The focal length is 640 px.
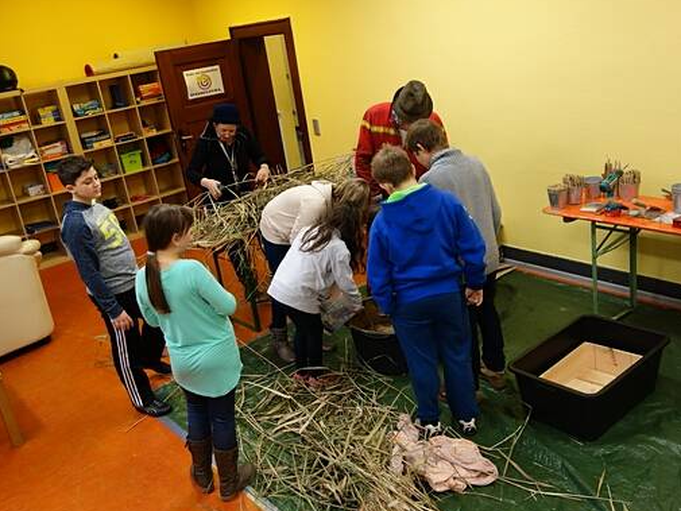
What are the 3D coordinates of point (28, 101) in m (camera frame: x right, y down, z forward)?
(-3.28, -1.62, 6.73)

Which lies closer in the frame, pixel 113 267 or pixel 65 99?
pixel 113 267

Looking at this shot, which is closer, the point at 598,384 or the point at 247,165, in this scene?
the point at 598,384

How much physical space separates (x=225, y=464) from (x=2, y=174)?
5.20 metres

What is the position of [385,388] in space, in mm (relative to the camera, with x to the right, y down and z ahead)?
(242, 725, 3461)

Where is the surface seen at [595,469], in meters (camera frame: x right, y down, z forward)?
(1.07, 0.90, 2.66)

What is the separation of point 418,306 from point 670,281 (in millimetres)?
2212

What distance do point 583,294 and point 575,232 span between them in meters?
0.46

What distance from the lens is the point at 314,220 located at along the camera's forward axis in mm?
3268

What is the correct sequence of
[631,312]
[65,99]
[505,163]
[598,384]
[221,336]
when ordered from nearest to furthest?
[221,336], [598,384], [631,312], [505,163], [65,99]

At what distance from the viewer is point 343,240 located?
3111 millimetres

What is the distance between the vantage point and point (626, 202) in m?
3.78

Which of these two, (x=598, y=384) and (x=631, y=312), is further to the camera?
(x=631, y=312)

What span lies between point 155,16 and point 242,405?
5.61m

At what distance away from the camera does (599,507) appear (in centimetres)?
246

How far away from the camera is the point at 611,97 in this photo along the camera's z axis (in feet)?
12.8

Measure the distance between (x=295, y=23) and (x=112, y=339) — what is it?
3982mm

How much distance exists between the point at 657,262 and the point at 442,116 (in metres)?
1.93

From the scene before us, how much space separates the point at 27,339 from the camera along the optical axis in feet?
15.3

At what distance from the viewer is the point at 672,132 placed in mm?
3681

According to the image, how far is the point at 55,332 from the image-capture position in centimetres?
503

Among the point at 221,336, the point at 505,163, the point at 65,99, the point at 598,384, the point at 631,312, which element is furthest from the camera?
the point at 65,99

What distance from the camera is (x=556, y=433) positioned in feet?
9.55
